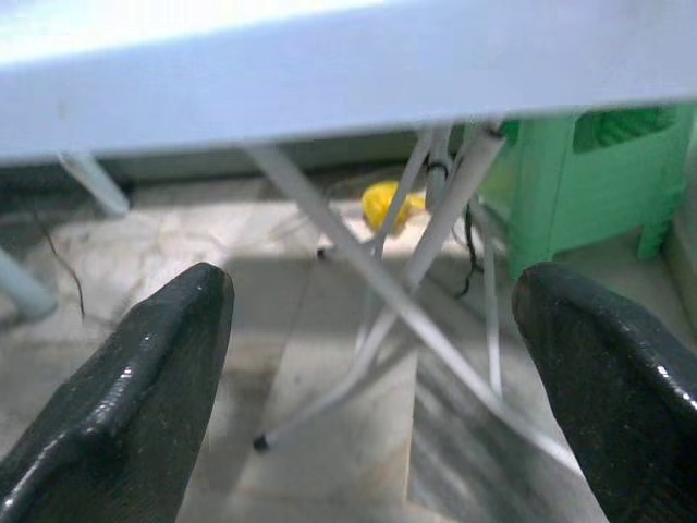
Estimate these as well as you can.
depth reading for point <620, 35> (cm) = 11
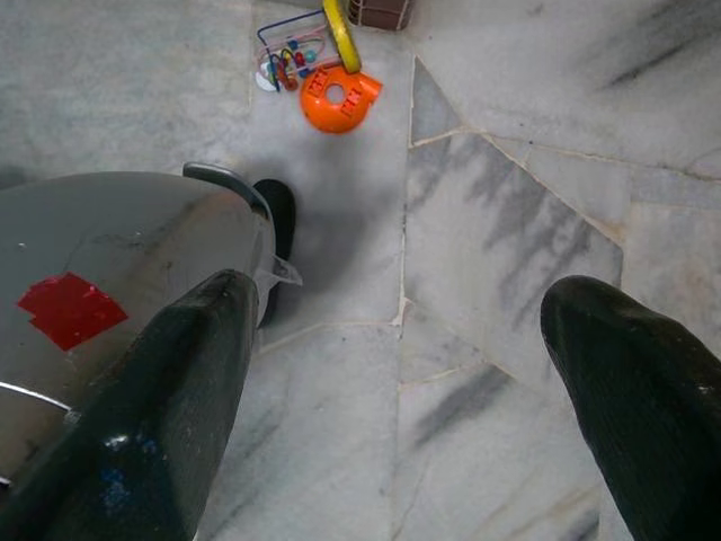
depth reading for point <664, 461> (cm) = 6
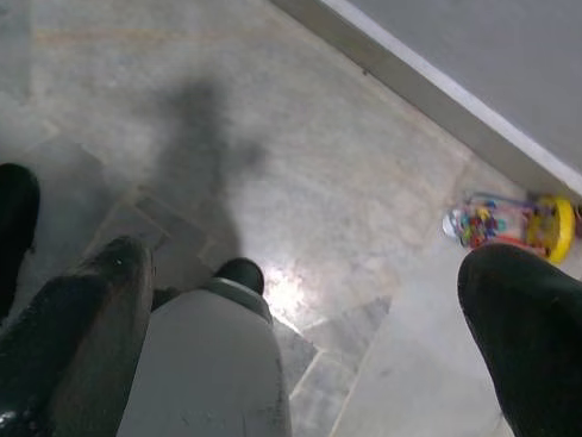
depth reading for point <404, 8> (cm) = 50
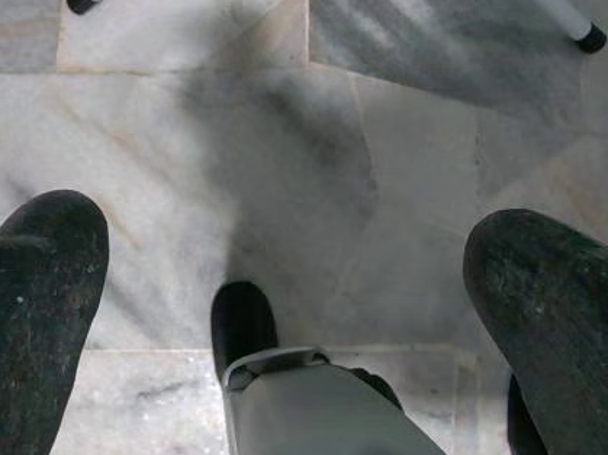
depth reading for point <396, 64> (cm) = 68
